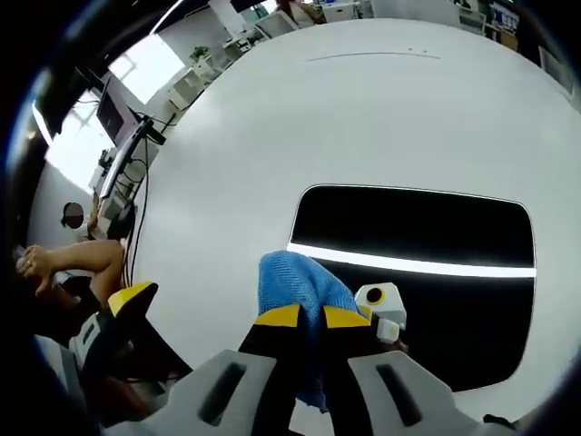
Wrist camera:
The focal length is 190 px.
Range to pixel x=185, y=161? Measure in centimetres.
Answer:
roughly 32.0 centimetres
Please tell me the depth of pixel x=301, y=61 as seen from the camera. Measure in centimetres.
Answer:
roughly 33.2 centimetres
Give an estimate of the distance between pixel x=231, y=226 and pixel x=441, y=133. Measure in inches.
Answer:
roughly 10.1 inches
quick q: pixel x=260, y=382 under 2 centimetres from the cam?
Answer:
no
